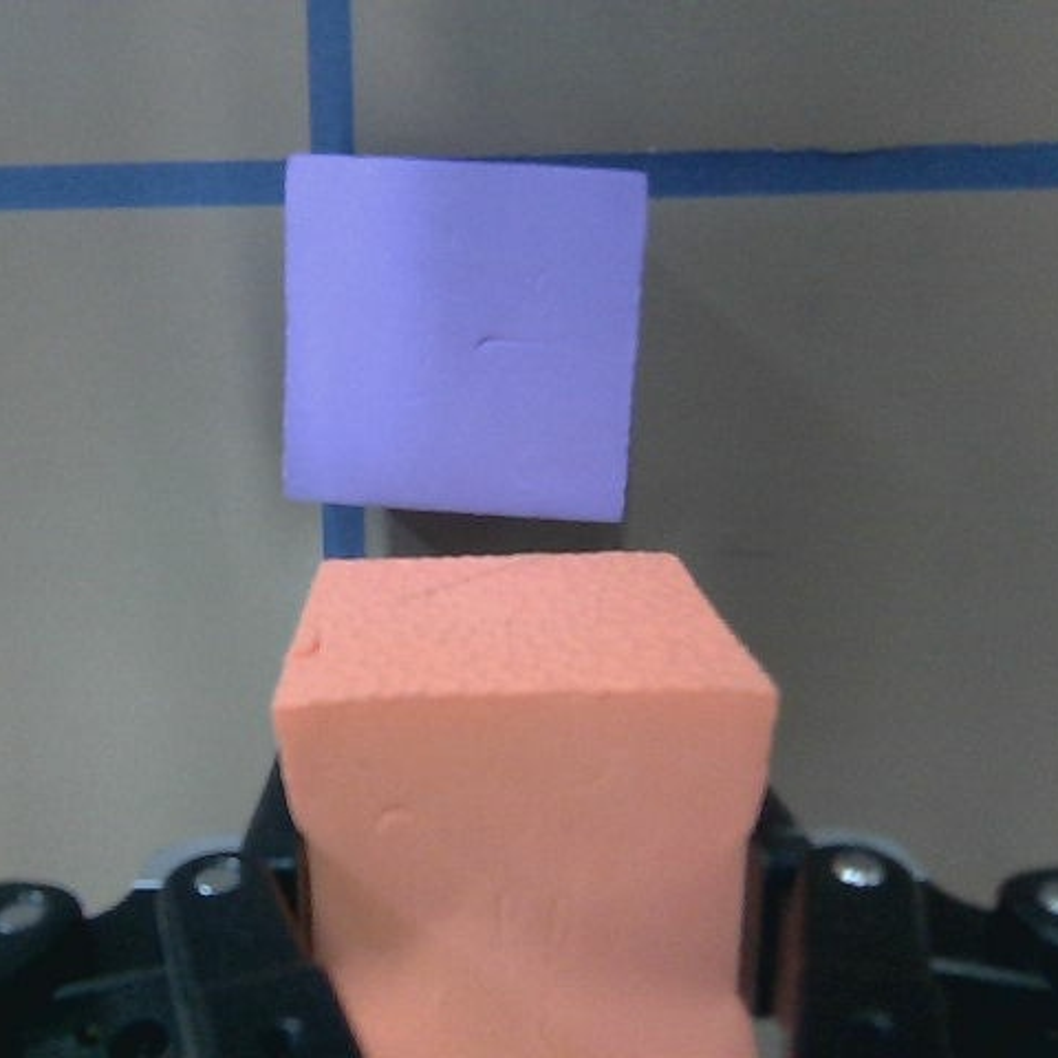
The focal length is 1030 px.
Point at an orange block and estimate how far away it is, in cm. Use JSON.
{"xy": [527, 737], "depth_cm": 12.1}
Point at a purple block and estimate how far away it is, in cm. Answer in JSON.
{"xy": [463, 296], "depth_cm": 17.1}
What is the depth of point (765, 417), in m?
0.234
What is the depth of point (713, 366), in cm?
23.2
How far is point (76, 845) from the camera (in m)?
0.263
